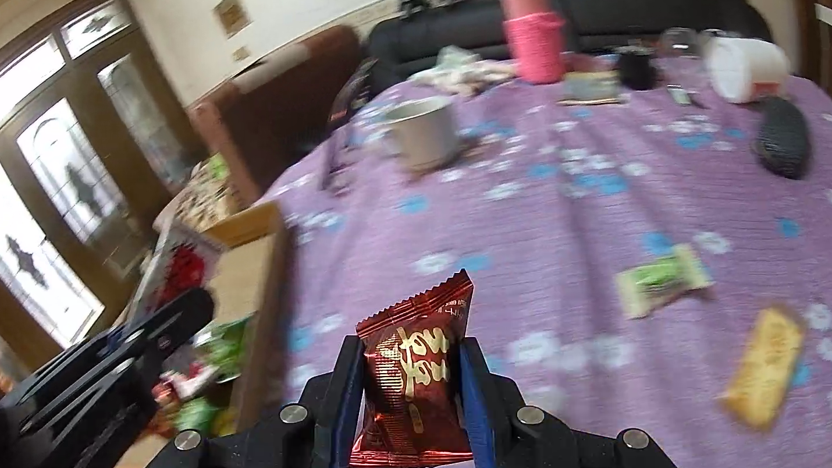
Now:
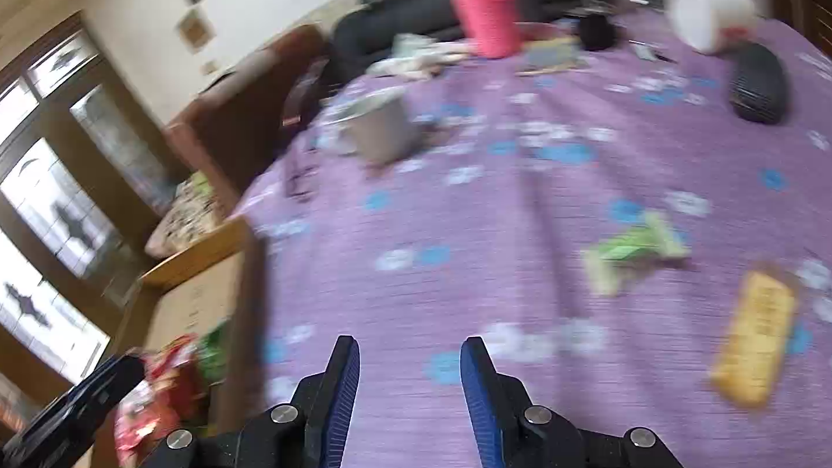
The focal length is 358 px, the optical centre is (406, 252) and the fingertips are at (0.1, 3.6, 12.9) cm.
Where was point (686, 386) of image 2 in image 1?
[701, 405]
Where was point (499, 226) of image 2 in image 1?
[537, 243]
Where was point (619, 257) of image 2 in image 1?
[649, 284]
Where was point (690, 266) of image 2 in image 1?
[711, 299]
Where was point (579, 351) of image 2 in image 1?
[609, 365]
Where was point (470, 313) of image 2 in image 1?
[509, 321]
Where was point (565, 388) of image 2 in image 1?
[594, 397]
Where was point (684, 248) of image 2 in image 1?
[708, 281]
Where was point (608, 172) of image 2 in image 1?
[640, 205]
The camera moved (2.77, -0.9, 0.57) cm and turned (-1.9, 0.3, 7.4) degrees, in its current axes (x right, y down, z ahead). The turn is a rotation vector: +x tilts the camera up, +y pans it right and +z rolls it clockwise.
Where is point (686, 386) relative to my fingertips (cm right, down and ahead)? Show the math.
Same point in image 1: (701, 405)
Lens distortion: too large to triangulate
Depth ~ 12.1 cm
Right of the camera ~ 13.2 cm
Down from the camera ~ 6.3 cm
From the fingertips = (right, down, depth) - fingertips = (13.2, 6.3, 12.1) - (0.1, 3.6, 12.9) = (13.1, 2.7, -0.8) cm
Is that point where the fingertips would close? no
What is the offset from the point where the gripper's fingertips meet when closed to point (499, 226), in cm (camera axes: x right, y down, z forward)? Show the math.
Same point in image 1: (537, 243)
Lens distortion: too large to triangulate
Depth ~ 24.3 cm
Right of the camera = (x - centre x) * depth / focal length = (499 - 406) * 24.3 / 358 = 6.3 cm
Down from the camera = (y - centre y) * depth / focal length = (226 - 252) * 24.3 / 358 = -1.8 cm
From the fingertips = (right, down, depth) - fingertips = (6.3, -1.8, 24.3) - (0.1, 3.6, 12.9) = (6.2, -5.4, 11.4) cm
Is that point where the fingertips would close? no
